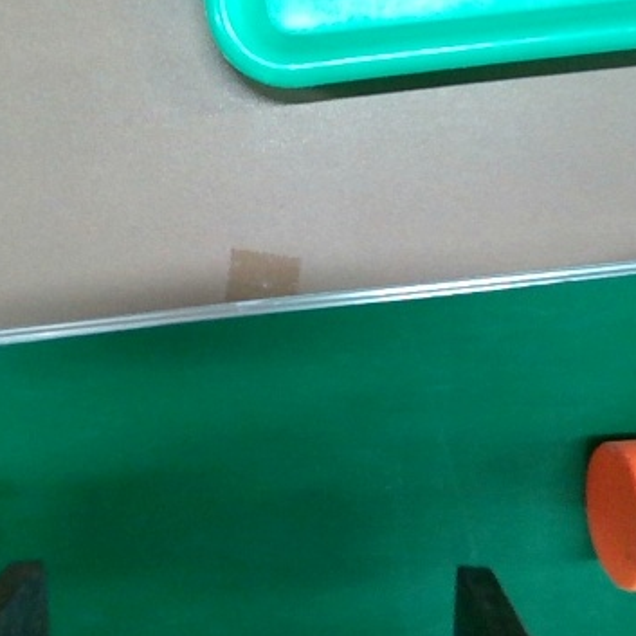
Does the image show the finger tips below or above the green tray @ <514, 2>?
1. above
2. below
2. below
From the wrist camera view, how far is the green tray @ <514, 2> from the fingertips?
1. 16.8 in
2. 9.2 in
2. 9.2 in
